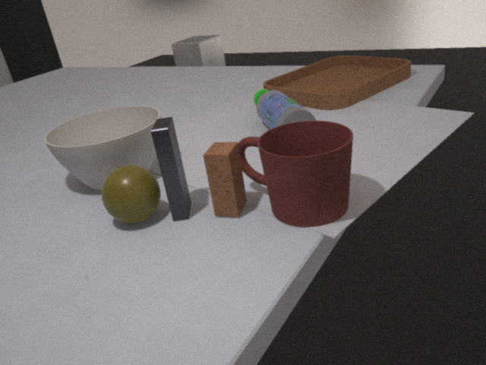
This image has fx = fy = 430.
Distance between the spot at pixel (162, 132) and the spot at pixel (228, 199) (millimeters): 86
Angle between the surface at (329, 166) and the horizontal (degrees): 86
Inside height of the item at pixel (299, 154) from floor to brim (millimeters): 68
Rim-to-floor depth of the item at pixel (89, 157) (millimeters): 60
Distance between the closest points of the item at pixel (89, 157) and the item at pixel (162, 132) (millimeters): 59
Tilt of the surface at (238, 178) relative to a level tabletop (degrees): 90
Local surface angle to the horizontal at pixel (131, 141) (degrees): 80
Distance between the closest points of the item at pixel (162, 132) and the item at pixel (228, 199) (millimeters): 26
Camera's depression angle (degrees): 27
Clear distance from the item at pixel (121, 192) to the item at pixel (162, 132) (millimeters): 10
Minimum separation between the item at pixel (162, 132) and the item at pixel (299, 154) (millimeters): 54
